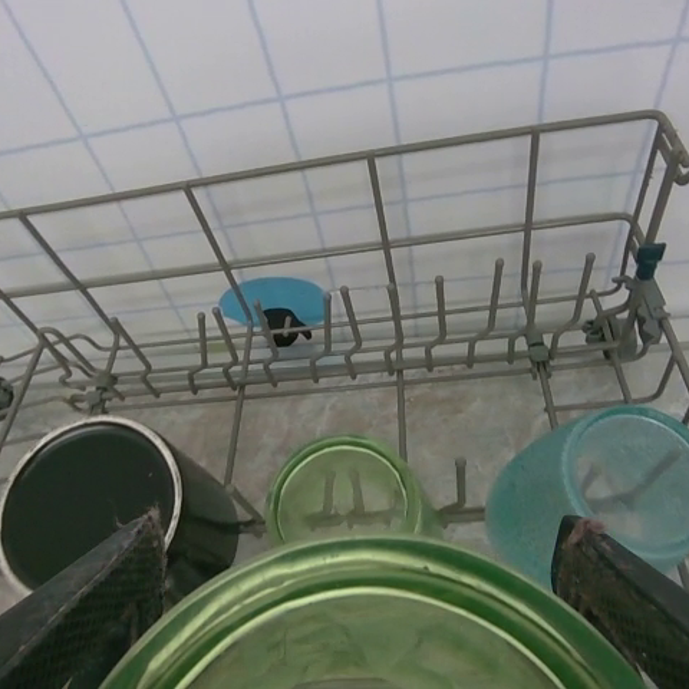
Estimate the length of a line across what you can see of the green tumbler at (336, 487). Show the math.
Actual span ≈ 6.1 cm
Endpoints: (270, 491), (419, 484)
Span in pixels = √((419 - 270)² + (491 - 484)²) = 149 px
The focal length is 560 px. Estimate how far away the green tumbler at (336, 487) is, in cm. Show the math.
Depth = focal length × actual span / span in pixels = 560 × 6.1 / 149 = 22.9 cm
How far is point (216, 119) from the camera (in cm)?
32.1
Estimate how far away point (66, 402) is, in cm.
41.0
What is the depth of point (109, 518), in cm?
23.2
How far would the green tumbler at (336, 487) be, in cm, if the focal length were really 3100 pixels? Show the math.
Depth = focal length × actual span / span in pixels = 3100 × 6.1 / 149 = 126.9 cm
